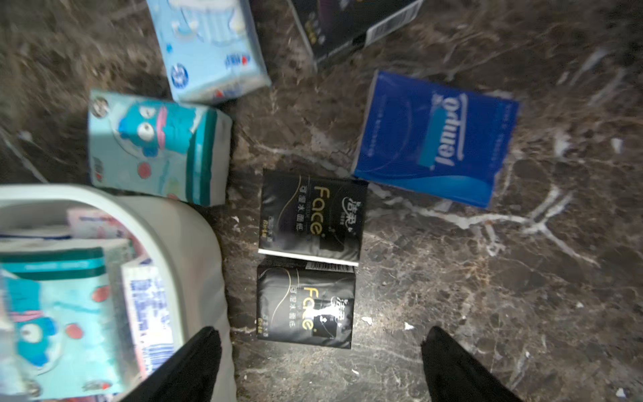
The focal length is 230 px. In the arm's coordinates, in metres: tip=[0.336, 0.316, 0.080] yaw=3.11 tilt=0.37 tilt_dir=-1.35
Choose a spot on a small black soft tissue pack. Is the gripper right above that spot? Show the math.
Small black soft tissue pack: pixel (306, 306)
Spot straight below the gripper: (326, 285)
Offset right in the picture ≈ -0.013 m
Offset up in the picture ≈ -0.013 m
Picture right, in the arm's axes = (cos(yaw), sin(yaw)) = (cos(3.11), sin(3.11)) = (-1.000, 0.032)
Picture up, in the arm's axes = (-sin(yaw), cos(yaw)) = (-0.032, -1.000)
Move = offset right × picture right + offset up × picture up = -0.013 × (-1.000, 0.032) + (-0.013) × (-0.032, -1.000) = (0.013, 0.013) m
New position = tip + move = (0.336, 0.316) + (0.013, 0.013) = (0.349, 0.329) m
Length of the move = √(0.013² + 0.013²) = 0.018 m
Lined up (within 0.02 m)? 0.018 < 0.02, so yes
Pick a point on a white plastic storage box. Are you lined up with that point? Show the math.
White plastic storage box: pixel (194, 244)
Spot straight below the gripper: (326, 285)
Offset right in the picture ≈ -0.073 m
Offset up in the picture ≈ 0.027 m
Picture right, in the arm's axes = (cos(yaw), sin(yaw)) = (cos(3.11), sin(3.11)) = (-1.000, 0.032)
Picture up, in the arm's axes = (-sin(yaw), cos(yaw)) = (-0.032, -1.000)
Move = offset right × picture right + offset up × picture up = -0.073 × (-1.000, 0.032) + 0.027 × (-0.032, -1.000) = (0.072, -0.029) m
New position = tip + move = (0.336, 0.316) + (0.072, -0.029) = (0.408, 0.287) m
Length of the move = √(0.072² + (-0.029)²) = 0.078 m
Lined up (within 0.02 m)? 0.078 ≥ 0.02, so no
